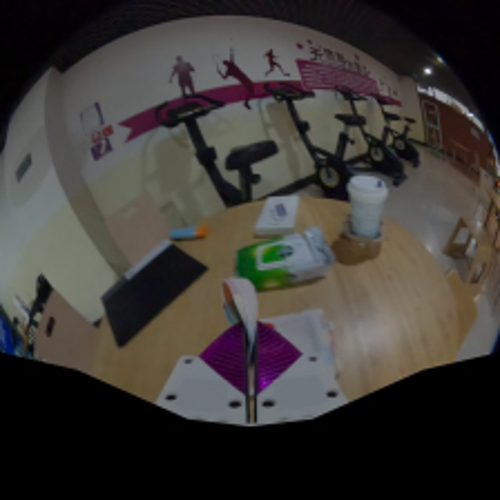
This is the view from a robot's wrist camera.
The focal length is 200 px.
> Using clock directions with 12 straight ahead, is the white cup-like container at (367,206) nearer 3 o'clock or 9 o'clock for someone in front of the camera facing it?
9 o'clock
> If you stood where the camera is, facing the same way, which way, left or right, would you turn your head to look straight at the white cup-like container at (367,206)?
right
